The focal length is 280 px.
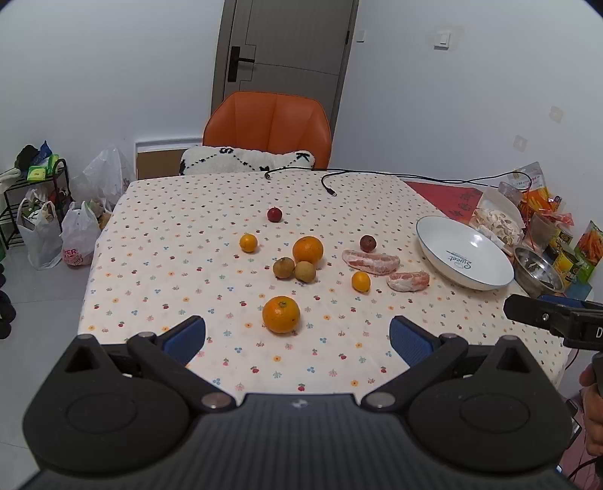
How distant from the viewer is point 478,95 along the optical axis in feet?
2.809

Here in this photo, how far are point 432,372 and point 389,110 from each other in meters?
1.617

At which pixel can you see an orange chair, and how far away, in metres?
[268,128], 1.012 metres

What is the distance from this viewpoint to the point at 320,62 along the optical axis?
1.585 metres

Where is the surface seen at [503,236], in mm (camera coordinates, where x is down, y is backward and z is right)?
(-36, -529, 476)

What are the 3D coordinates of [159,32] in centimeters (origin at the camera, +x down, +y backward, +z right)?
(-127.4, -110.0, -81.6)

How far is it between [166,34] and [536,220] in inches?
75.95

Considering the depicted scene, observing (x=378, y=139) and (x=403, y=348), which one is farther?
(x=378, y=139)

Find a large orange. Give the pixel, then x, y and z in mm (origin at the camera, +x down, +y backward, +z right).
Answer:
(281,314), at (62, -272, -18)

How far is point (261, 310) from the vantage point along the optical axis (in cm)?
31.0

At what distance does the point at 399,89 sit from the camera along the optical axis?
1276mm

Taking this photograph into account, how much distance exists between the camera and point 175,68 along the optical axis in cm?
128.6

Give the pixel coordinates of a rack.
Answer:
[55, 181]

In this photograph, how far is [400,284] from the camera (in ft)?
1.200

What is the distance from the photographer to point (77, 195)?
1244 mm

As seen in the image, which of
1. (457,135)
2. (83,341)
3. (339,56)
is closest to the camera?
(83,341)

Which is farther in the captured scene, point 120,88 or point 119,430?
point 120,88

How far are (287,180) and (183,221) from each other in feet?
0.916

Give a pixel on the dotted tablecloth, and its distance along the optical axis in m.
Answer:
(170,233), 0.397 m

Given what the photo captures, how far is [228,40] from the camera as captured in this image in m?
1.294

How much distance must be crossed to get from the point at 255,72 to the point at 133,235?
156.7 centimetres
